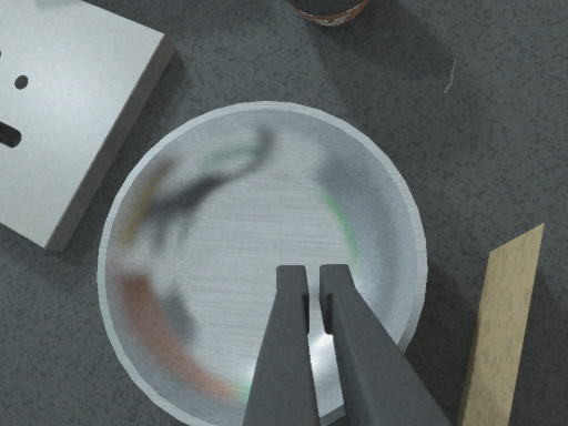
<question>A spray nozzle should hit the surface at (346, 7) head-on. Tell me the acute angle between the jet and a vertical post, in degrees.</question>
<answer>80</answer>
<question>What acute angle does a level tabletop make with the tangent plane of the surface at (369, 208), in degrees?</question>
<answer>43</answer>
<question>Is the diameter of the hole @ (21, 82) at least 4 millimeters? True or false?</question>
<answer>true</answer>
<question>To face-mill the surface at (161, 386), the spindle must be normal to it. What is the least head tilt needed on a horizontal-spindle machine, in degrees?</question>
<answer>30</answer>
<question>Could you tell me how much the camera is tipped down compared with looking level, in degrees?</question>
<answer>74</answer>
